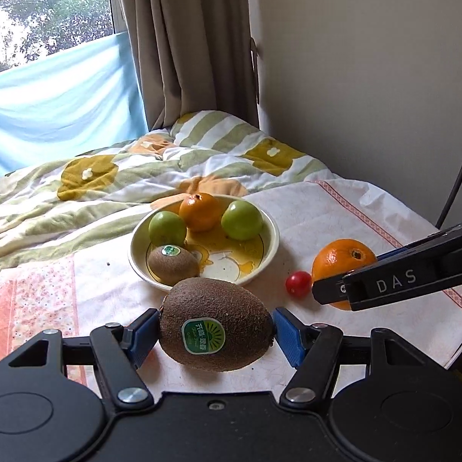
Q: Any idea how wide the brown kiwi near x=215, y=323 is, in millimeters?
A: Around 54 mm
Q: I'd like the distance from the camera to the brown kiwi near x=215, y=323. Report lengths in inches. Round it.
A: Around 5 in
